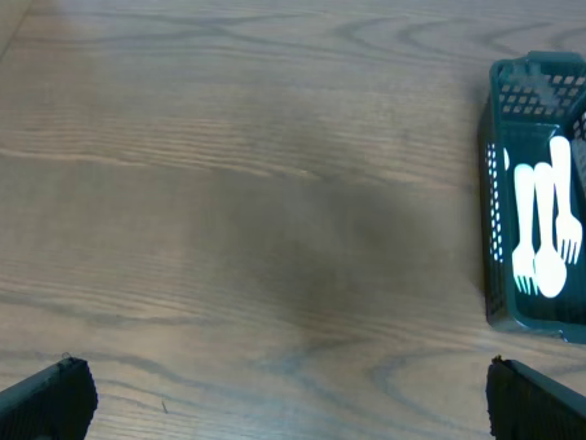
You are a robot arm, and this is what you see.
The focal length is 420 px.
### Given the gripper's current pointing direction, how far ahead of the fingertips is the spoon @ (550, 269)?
Approx. 29.8 centimetres.

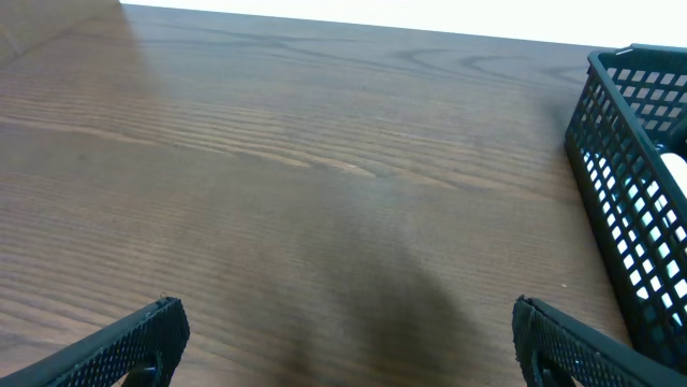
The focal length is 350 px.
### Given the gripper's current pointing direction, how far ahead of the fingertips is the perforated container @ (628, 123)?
Approx. 16.4 centimetres.

